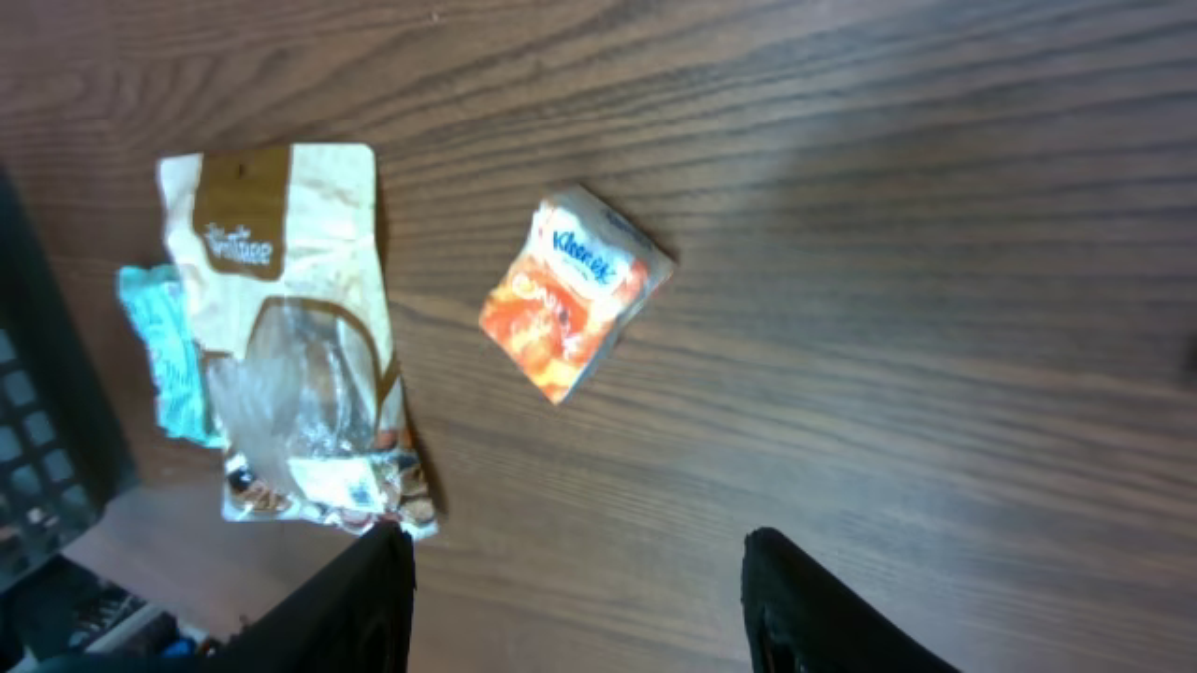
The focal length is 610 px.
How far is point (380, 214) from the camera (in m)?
0.30
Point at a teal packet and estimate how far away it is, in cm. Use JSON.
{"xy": [152, 296], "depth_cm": 38.7}
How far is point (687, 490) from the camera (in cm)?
27.7
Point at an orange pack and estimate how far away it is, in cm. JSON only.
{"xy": [584, 277], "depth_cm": 22.2}
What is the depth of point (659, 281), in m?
0.23
